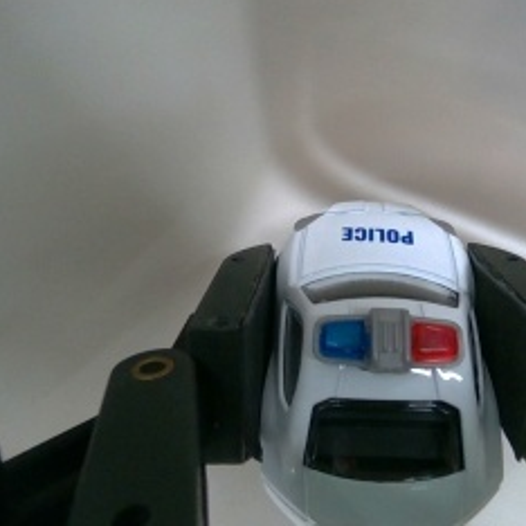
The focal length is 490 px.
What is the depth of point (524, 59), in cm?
12.7
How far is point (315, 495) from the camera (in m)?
0.07
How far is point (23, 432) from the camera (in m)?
0.14
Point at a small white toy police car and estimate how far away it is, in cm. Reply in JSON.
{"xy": [383, 428], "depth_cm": 7.3}
